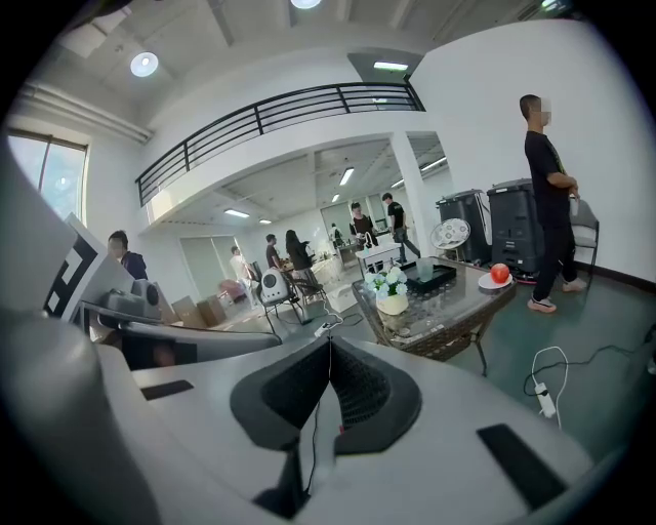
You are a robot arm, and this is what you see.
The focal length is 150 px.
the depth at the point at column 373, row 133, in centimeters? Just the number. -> 200.7
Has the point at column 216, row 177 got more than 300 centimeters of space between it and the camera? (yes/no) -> no
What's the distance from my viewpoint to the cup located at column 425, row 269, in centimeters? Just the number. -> 61.3
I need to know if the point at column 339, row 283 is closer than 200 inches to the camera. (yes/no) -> yes
